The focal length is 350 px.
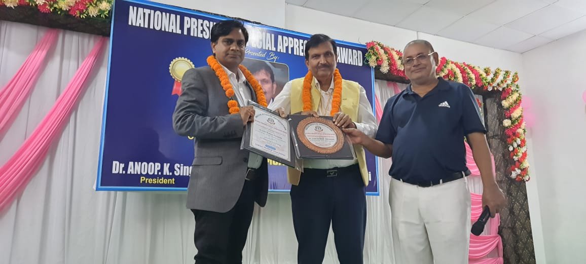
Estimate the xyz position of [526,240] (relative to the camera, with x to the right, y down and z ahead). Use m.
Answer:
(3.45, 1.61, 5.13)

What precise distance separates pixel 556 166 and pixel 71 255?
6.49 m

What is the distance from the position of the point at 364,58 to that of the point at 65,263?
3669 mm

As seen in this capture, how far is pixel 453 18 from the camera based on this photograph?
484 centimetres

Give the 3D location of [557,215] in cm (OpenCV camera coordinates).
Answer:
(407, 128, 533)

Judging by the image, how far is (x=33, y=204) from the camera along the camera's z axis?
9.53ft

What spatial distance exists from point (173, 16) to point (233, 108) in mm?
2126

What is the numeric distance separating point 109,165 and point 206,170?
1.77m

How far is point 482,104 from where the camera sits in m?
5.46

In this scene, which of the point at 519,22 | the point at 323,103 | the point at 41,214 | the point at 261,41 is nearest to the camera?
the point at 323,103

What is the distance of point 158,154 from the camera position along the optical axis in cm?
306

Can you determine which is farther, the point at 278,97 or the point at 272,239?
the point at 272,239

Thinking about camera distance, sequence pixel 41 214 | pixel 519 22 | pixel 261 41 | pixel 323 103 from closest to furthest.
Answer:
pixel 323 103 < pixel 41 214 < pixel 261 41 < pixel 519 22

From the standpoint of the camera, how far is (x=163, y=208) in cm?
334

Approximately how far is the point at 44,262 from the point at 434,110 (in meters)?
3.23

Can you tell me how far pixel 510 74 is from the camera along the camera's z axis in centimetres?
544

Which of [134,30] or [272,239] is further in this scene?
[272,239]

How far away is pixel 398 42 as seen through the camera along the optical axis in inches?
197

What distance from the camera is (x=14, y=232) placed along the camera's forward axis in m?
2.84

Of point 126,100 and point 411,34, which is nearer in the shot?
point 126,100

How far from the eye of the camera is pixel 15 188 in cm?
281

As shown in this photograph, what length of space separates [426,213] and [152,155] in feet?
7.60

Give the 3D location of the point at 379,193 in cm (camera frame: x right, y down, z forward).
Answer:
(108, 77, 431)
